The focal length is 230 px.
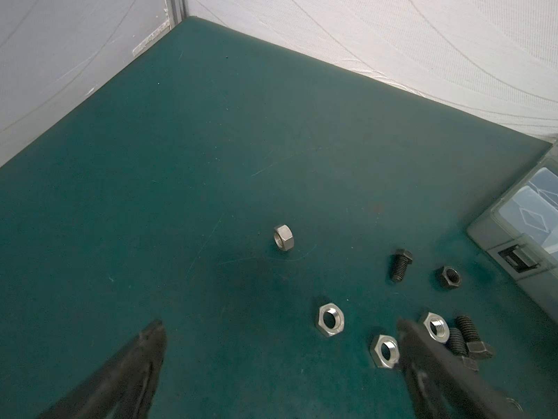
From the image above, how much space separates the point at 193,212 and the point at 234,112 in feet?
0.549

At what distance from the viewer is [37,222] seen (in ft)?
0.744

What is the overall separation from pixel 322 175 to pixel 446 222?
0.172m

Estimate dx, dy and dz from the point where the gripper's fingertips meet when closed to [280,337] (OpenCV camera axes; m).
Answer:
(0.001, 0.057, 0.114)

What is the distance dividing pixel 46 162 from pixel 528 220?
55.4cm

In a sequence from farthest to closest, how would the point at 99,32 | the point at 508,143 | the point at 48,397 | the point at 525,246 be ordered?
the point at 508,143, the point at 99,32, the point at 525,246, the point at 48,397

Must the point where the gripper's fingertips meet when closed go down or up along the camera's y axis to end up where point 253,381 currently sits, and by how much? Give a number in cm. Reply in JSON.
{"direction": "down", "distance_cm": 8.0}

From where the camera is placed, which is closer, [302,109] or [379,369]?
[379,369]

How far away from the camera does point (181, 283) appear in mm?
219

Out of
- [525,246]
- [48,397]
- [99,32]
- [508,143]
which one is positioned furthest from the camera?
[508,143]

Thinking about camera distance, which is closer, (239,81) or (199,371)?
(199,371)

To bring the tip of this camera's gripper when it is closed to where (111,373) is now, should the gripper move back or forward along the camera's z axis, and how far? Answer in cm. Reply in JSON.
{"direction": "back", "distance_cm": 2.7}

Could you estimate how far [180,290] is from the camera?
0.709ft

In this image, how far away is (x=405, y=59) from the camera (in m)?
0.426

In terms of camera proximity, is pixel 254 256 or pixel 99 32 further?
pixel 99 32

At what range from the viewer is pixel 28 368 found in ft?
0.573

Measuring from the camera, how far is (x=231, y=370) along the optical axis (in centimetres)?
19.2

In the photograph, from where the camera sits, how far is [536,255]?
243 mm

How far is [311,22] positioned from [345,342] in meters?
0.496

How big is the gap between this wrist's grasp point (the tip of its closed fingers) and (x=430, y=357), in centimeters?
5.3

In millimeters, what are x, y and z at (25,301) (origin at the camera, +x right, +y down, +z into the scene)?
(-206, 70, 194)

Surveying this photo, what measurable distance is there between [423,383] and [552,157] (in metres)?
0.449

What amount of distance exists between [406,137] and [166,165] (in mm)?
363

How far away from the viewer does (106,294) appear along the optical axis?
0.206m

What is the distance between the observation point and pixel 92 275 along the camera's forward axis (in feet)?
0.693

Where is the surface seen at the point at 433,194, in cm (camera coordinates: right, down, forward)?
(21.7, -2.0, 32.5)

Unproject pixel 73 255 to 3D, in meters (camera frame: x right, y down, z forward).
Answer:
(-0.188, 0.039, 0.217)
